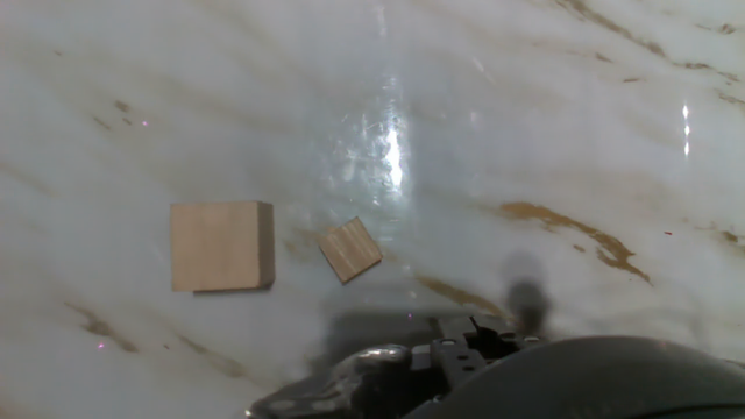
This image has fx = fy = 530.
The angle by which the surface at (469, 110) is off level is 0 deg.
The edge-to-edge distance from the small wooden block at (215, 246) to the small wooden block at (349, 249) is 1.1 inches.
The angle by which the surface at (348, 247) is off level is 5 deg.
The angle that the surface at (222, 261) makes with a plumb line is 89 deg.
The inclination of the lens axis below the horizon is 87 deg.
